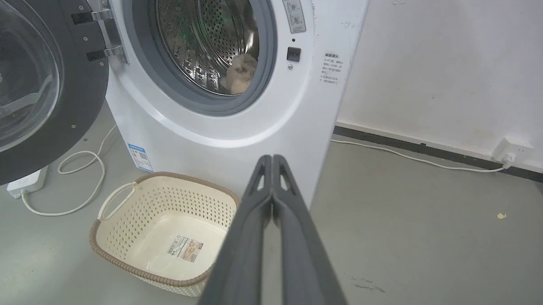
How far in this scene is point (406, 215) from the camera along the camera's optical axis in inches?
27.59

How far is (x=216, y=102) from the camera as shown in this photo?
542 mm

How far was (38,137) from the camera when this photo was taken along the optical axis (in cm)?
42.0

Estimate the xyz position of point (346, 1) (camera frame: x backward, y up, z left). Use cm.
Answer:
(-31.6, 21.1, -10.4)

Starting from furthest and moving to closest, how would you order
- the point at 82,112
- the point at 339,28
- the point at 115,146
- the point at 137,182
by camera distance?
the point at 115,146 → the point at 137,182 → the point at 82,112 → the point at 339,28

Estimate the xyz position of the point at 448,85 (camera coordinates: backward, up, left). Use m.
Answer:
(-0.759, 0.231, -0.609)

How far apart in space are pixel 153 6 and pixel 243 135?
0.354 metres

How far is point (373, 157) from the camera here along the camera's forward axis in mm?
901

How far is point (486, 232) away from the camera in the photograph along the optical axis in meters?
0.657

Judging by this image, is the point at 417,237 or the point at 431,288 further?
the point at 417,237

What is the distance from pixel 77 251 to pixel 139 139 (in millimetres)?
351

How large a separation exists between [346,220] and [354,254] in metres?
0.111

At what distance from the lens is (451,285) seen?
53.9cm

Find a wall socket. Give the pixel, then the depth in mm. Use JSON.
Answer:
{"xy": [510, 148], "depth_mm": 763}

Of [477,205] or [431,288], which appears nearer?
[431,288]

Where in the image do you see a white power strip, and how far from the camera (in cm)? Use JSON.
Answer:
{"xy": [26, 182], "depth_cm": 68.6}

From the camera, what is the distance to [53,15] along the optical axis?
1.262 feet

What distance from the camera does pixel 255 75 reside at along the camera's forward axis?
1.447ft

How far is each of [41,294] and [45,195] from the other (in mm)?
349
